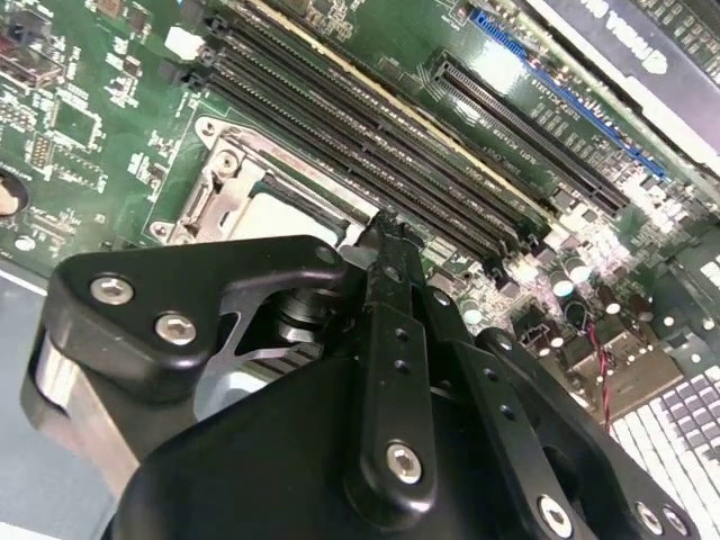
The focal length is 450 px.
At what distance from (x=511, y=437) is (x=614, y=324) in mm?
156

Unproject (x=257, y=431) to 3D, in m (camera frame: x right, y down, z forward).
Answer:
(-0.015, 0.024, 0.064)

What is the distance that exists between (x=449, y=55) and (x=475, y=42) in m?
0.010

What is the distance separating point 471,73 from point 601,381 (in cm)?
15.8

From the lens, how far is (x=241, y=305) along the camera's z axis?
0.090m

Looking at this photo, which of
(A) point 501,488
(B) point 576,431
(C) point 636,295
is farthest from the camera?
(C) point 636,295

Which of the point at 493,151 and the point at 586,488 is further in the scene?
the point at 493,151

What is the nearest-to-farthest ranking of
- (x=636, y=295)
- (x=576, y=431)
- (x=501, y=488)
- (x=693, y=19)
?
(x=501, y=488) → (x=576, y=431) → (x=693, y=19) → (x=636, y=295)

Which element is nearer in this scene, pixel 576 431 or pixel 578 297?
pixel 576 431

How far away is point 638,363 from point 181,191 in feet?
0.705

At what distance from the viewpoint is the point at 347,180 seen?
0.180 m

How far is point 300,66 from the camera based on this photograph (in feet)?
0.495

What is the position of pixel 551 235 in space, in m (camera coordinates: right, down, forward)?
(0.078, -0.013, 0.178)

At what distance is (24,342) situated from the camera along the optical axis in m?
0.198

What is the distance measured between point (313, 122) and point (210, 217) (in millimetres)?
60

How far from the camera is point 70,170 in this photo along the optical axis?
18.5cm

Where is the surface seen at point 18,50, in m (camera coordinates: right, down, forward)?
(-0.116, -0.075, 0.151)

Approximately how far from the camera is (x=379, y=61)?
15.3 cm

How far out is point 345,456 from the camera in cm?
6.6

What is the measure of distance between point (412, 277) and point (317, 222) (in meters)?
0.066

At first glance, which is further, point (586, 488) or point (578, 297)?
point (578, 297)

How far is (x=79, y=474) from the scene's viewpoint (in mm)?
176

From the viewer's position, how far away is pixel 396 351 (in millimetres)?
86
